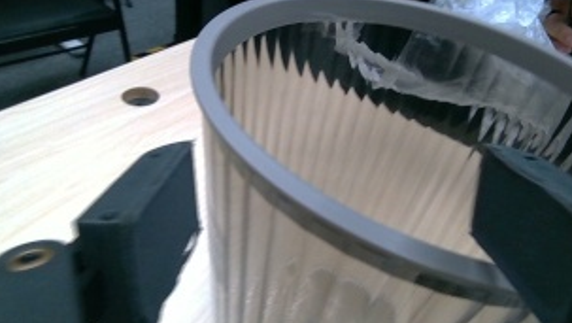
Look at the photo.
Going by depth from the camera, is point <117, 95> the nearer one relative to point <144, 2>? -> Yes.
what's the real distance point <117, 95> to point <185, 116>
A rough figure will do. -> Looks like 103 millimeters.
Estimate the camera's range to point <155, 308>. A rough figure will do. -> 82 millimeters, roughly.
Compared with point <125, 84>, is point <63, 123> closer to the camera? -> Yes.
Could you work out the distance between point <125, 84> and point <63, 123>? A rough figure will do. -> About 115 millimeters.
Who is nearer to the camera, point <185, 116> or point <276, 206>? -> Point <276, 206> is closest.
